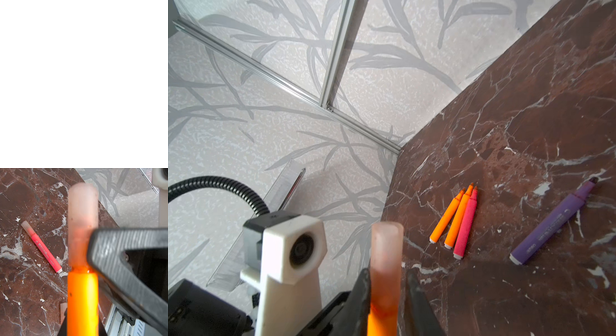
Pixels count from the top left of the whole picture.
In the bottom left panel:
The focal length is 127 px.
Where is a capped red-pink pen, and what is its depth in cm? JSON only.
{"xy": [42, 248], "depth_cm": 28.3}
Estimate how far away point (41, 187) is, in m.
0.386
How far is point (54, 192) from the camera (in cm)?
41.3
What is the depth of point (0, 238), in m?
0.247
